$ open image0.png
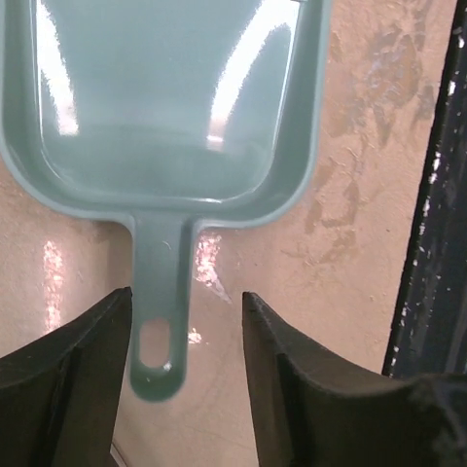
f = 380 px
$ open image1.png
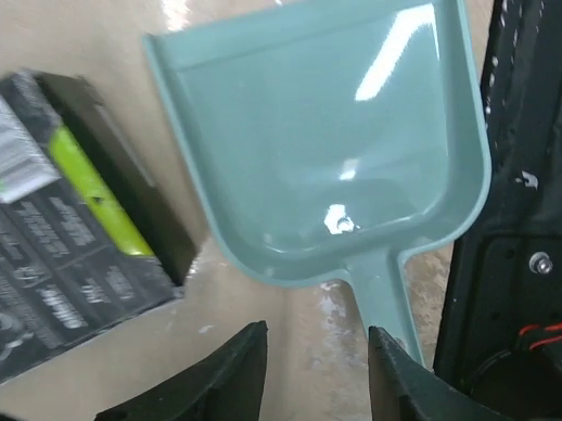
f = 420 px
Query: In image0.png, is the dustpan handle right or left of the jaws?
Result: left
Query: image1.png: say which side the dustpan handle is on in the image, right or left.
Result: right
